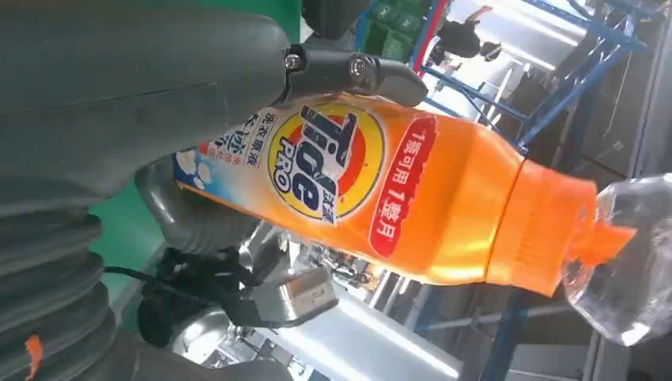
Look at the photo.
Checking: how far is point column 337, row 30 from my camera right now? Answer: 0.804 meters.
